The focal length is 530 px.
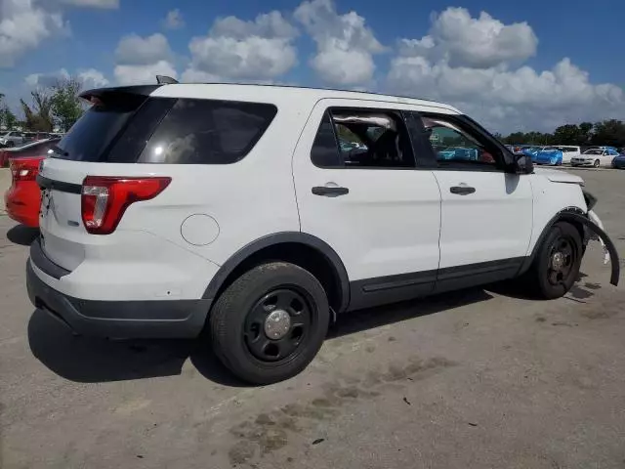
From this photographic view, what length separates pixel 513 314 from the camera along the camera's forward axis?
15.8 ft

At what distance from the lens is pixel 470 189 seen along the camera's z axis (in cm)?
417

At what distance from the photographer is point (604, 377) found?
3.56 metres

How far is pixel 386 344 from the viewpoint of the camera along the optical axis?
407 centimetres

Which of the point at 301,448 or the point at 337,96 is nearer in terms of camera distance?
the point at 301,448

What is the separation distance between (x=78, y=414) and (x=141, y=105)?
1.79m

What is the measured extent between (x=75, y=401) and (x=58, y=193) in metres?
1.23

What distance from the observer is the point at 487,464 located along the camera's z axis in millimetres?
2619

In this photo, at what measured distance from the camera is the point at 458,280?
429cm

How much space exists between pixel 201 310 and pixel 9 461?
3.83ft

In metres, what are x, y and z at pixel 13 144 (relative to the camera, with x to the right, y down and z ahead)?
(-22.02, -6.65, 39.28)

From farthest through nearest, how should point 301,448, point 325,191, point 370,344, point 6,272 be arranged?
1. point 6,272
2. point 370,344
3. point 325,191
4. point 301,448

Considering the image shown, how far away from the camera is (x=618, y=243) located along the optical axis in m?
8.12

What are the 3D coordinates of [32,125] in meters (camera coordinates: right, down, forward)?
(-29.71, -11.56, 56.69)

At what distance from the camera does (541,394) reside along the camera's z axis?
10.9 ft

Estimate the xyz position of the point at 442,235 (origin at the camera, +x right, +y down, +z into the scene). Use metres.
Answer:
(0.99, 0.01, 4.06)

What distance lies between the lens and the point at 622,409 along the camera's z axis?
10.3ft

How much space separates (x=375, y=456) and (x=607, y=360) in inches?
85.5

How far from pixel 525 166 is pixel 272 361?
2.70m

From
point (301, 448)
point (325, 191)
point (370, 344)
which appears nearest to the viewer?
point (301, 448)

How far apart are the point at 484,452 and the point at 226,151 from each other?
84.4 inches

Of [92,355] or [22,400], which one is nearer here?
[22,400]

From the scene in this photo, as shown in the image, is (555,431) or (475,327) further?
(475,327)
